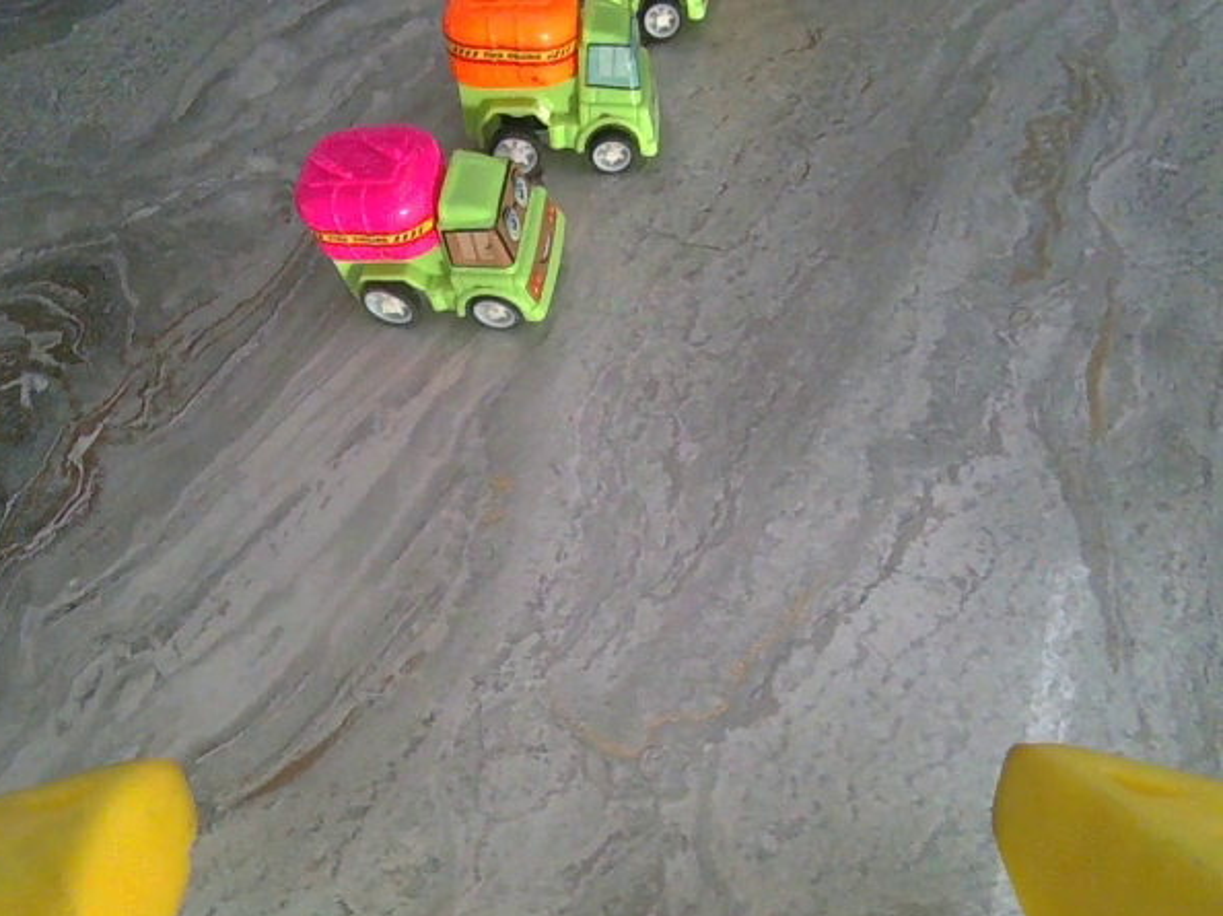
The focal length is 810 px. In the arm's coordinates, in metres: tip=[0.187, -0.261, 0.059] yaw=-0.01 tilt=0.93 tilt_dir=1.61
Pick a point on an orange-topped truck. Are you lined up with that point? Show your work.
Orange-topped truck: at (552, 73)
Spot straight below the gripper: (604, 834)
Gap right in the picture ≈ -0.009 m
Gap up in the picture ≈ 0.154 m
Picture right, in the arm's axes = (cos(yaw), sin(yaw)) = (cos(-0.01), sin(-0.01)) = (1.000, -0.010)
Picture up, in the arm's axes = (-sin(yaw), cos(yaw)) = (0.010, 1.000)
Move = gap right · picture right + gap up · picture up = -0.009 · (1.000, -0.010) + 0.154 · (0.010, 1.000) = (-0.007, 0.154) m
Target = tip + move = (0.187, -0.261) + (-0.007, 0.154) = (0.180, -0.107) m
Length of the move = √((-0.007)² + 0.154²) = 0.154 m
Lined up (within 0.02 m)? 0.154 ≥ 0.02, so no
